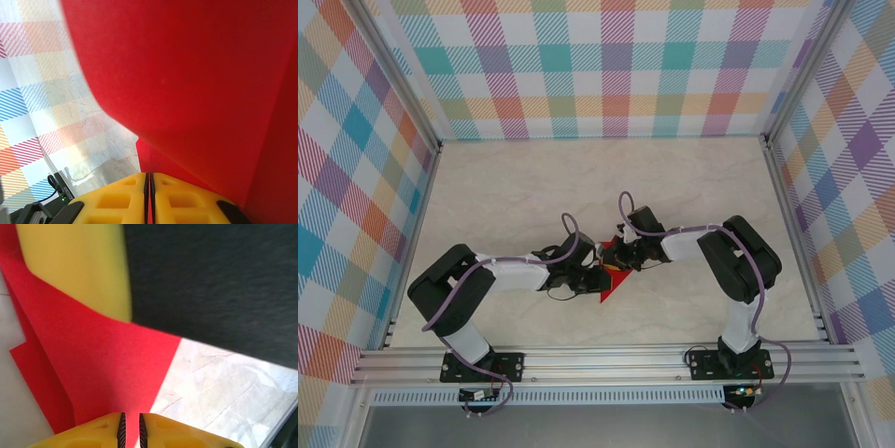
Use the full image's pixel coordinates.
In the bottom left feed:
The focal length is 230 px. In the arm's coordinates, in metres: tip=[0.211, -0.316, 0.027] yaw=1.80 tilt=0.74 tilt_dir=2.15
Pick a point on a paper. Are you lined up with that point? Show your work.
Paper: pixel (104, 361)
Spot straight below the gripper: (116, 414)
Offset right in the image ≈ -0.005 m
Offset up in the image ≈ 0.025 m
Image right, in the arm's axes = (cos(yaw), sin(yaw)) = (cos(1.80), sin(1.80)) = (-0.227, 0.974)
Image up, in the arm's axes = (-sin(yaw), cos(yaw)) = (-0.974, -0.227)
Move = offset right * image right + offset up * image up = -0.005 * (-0.227, 0.974) + 0.025 * (-0.974, -0.227) = (-0.023, -0.011) m
Goal = tip + move = (0.211, -0.316) + (-0.023, -0.011) = (0.188, -0.327) m
Length of the move = sqrt((-0.023)^2 + (-0.011)^2) = 0.025 m
Lined up (within 0.02 m)? 0.025 >= 0.02, so no
